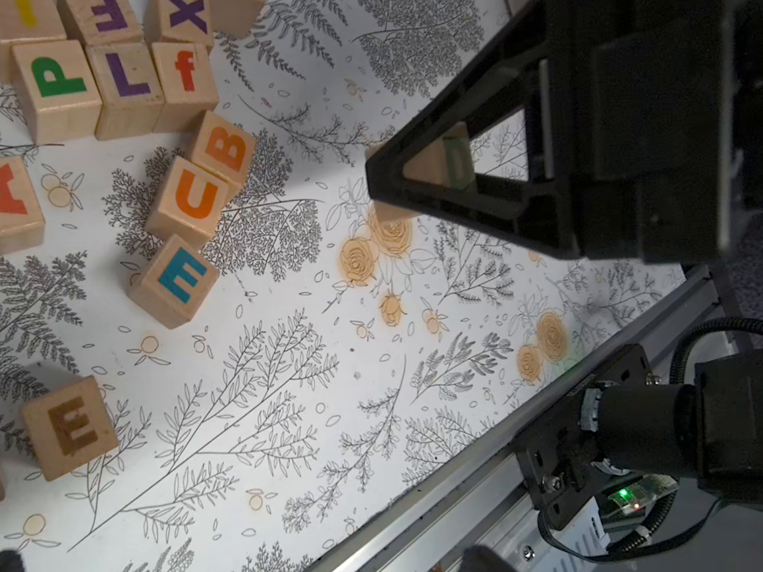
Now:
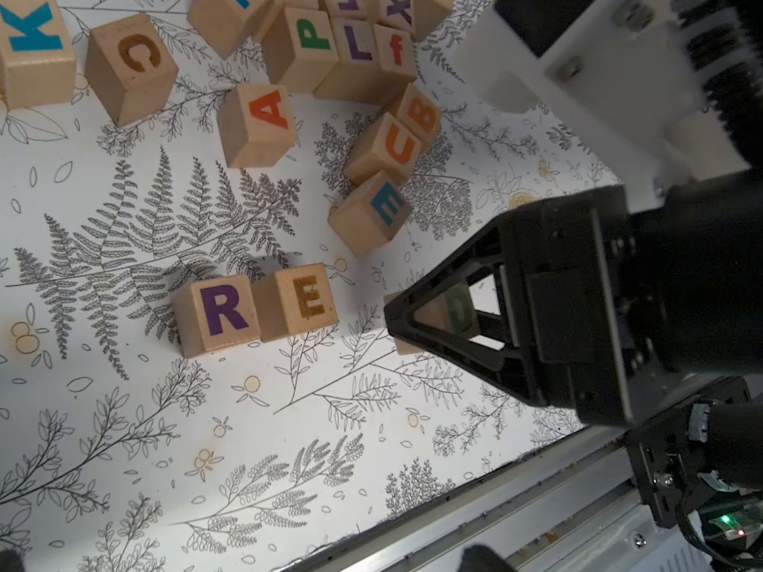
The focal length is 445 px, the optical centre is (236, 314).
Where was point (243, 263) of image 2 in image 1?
[9, 379]
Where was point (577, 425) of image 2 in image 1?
[457, 447]
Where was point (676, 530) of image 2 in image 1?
[567, 530]
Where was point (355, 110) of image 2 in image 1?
[158, 144]
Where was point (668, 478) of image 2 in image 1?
[556, 481]
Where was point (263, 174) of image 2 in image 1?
[29, 256]
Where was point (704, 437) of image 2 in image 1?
[594, 426]
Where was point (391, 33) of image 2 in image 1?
[178, 50]
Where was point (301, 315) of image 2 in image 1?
[63, 453]
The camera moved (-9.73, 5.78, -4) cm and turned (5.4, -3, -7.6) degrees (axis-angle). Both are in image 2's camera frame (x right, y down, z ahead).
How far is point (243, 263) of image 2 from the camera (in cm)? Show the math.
Match in image 1: (9, 379)
Lens distortion: small
With the camera's turn undone = (9, 379) rotated by (-5.4, 3, 7.6) degrees = (25, 391)
Parallax in x = 25 - 243 = -218 px
Pixels from centre = 25 - 236 = -211 px
Depth = (focal length * move right - pixels from centre * move ahead) / parallax = (445 * (-9.73) - (-211) * (-4)) / (-218) = (-4329.85 - 844) / (-218) = -5173.85 / (-218) = 23.7 cm
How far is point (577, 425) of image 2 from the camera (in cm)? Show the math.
Match in image 1: (457, 447)
Lens distortion: small, but non-square pixels can throw off triangulation
Depth ≈ 32.5 cm
